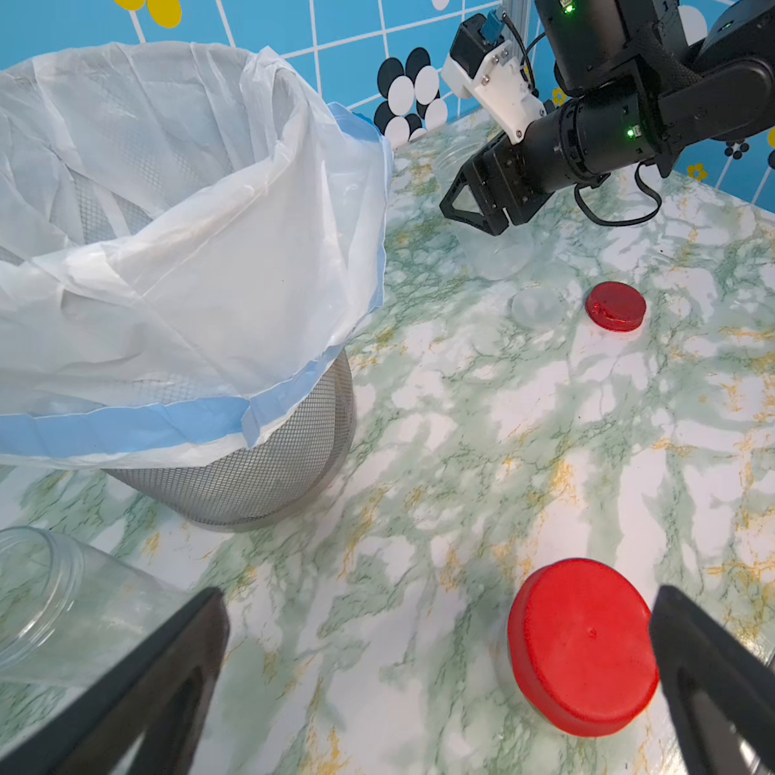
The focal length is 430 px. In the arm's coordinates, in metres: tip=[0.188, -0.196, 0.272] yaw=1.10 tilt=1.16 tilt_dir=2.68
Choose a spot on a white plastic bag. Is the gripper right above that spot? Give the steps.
White plastic bag: at (199, 251)
Where the gripper would land: (438, 703)
Error right in the picture: about -0.090 m
Error up in the picture: about 0.120 m
Picture right, in the arm's axes = (cos(yaw), sin(yaw)) = (cos(1.10), sin(1.10)) = (0.454, 0.891)
Picture up, in the arm's axes = (-sin(yaw), cos(yaw)) = (-0.891, 0.454)
Move = error right * picture right + error up * picture up = -0.090 * (0.454, 0.891) + 0.120 * (-0.891, 0.454) = (-0.148, -0.026) m
New position = tip + move = (0.188, -0.196) + (-0.148, -0.026) = (0.040, -0.222) m
Distance to move = sqrt((-0.148)^2 + (-0.026)^2) = 0.150 m
Lined up (within 0.02 m)? 0.150 >= 0.02, so no
